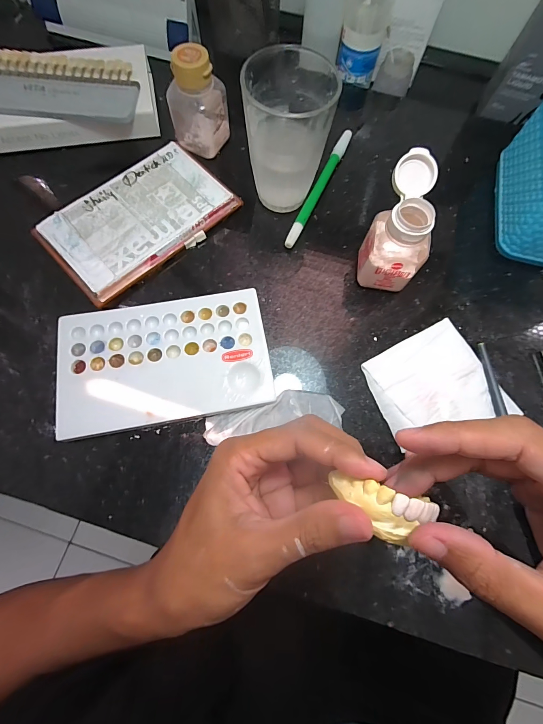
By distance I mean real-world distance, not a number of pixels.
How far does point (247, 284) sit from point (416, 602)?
0.26 metres

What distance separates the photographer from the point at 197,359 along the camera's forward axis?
0.778 feet

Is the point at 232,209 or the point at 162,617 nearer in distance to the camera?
the point at 162,617

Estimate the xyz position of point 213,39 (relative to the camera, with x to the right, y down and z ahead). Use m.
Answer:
(-0.065, -0.365, 0.358)

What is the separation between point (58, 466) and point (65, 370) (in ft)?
0.22

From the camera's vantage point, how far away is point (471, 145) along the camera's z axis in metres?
0.32

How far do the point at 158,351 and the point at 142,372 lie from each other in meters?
0.02

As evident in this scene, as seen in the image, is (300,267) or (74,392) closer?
(74,392)

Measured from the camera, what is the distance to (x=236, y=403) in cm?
23.1

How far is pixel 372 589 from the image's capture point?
0.21 metres

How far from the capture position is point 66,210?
0.26m

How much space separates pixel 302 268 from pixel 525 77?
283mm

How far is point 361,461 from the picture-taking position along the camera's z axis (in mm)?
148

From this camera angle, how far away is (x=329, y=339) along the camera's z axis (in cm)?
25.7

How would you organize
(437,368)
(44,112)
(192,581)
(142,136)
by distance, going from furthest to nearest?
1. (142,136)
2. (44,112)
3. (437,368)
4. (192,581)

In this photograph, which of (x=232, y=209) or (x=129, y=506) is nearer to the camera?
(x=129, y=506)

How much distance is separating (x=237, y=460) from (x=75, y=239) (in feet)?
0.74

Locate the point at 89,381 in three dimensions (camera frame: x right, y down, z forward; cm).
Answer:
(-13.2, 1.4, 22.8)

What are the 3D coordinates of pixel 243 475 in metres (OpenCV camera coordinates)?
(-0.015, 0.060, 0.167)

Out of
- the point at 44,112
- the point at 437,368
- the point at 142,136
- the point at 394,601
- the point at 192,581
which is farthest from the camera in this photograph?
the point at 142,136

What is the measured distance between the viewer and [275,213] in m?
0.29

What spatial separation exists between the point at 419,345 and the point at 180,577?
0.22m

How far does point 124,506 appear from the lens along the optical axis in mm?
214
